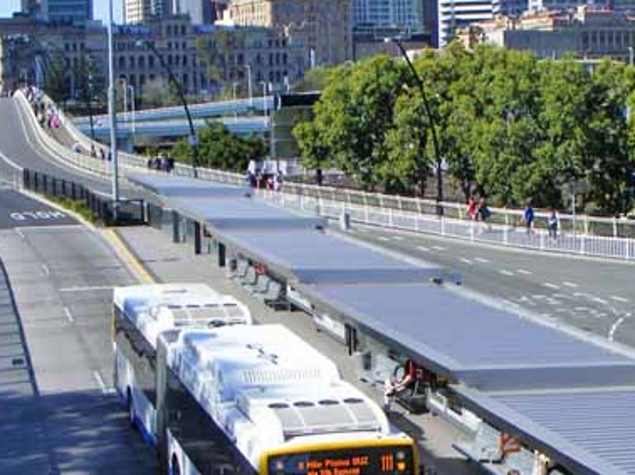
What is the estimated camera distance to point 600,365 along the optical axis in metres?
22.2

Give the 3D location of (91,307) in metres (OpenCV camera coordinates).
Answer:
(-6.48, 2.02, 43.94)

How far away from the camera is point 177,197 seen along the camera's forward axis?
178ft

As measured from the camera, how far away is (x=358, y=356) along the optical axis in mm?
31244

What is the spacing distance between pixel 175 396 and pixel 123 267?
1133 inches

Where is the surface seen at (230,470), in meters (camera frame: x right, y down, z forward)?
(-1.09, 2.94, 19.27)

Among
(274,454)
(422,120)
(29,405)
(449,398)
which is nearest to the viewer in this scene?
(274,454)

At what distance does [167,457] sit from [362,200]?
48995 millimetres

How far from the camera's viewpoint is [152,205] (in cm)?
6596

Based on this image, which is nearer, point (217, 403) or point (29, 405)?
point (217, 403)

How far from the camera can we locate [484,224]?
61.2 meters

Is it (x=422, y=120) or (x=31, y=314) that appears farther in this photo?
(x=422, y=120)

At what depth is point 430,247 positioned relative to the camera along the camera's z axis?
59.1 metres

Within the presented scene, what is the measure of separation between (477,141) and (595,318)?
26.4m

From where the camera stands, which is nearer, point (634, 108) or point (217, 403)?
point (217, 403)

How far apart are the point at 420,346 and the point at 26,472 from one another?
7284 millimetres

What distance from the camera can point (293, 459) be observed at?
57.9ft

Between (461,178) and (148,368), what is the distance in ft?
160

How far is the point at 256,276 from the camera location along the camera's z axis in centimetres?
4402

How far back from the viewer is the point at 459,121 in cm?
7235

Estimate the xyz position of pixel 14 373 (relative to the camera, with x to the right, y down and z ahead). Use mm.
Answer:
(-6851, 3076, 34646)

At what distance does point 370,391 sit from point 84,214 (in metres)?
41.5

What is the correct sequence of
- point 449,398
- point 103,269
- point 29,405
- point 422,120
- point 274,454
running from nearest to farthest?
1. point 274,454
2. point 449,398
3. point 29,405
4. point 103,269
5. point 422,120
